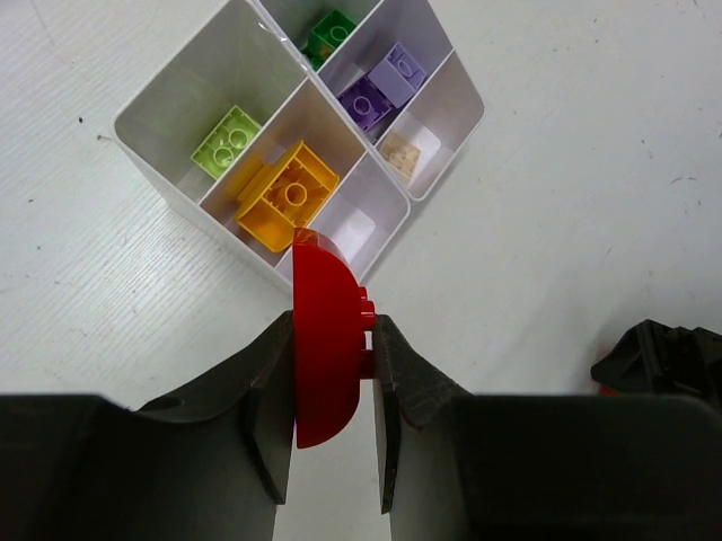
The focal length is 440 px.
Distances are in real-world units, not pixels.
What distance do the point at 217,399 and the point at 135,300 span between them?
272 millimetres

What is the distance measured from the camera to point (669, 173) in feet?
1.46

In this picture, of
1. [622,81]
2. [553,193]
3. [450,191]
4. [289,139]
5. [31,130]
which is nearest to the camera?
[289,139]

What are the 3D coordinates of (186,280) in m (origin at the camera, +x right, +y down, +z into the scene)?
(-0.122, 0.004, 0.325)

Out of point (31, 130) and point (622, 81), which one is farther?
point (622, 81)

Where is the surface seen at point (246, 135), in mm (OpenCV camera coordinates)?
(-71, -93, 297)

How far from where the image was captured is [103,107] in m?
0.32

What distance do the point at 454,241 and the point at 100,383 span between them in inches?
11.48

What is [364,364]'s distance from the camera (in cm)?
13.3

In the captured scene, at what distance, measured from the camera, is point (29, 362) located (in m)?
0.30

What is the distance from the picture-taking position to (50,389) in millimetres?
298

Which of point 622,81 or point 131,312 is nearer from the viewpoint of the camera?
point 131,312

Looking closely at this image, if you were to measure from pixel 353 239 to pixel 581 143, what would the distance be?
0.25m

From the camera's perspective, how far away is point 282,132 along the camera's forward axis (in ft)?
0.84

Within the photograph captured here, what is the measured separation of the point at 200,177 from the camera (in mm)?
312

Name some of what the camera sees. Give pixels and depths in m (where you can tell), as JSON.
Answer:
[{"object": "containers", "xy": [191, 196]}, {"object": "green brick", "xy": [329, 34], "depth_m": 0.326}, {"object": "tan brick", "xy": [399, 156], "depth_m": 0.348}, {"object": "red arched brick", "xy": [327, 339], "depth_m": 0.127}, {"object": "yellow-green brick", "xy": [228, 139], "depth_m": 0.292}, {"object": "orange brick", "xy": [288, 195], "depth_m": 0.257}]

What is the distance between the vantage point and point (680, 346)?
326mm

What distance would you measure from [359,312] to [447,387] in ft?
0.15
